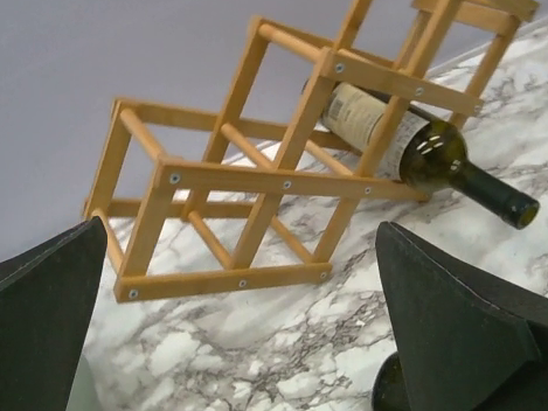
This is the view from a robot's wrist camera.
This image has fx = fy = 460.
**From the camera's view, if the gripper moved a little leftward, would the space between it and the bottle at <427, 152> get larger or smaller?**
Larger.

**Which way should I slide the crop box to centre the bottle at <427, 152>, left or right?**
Right.

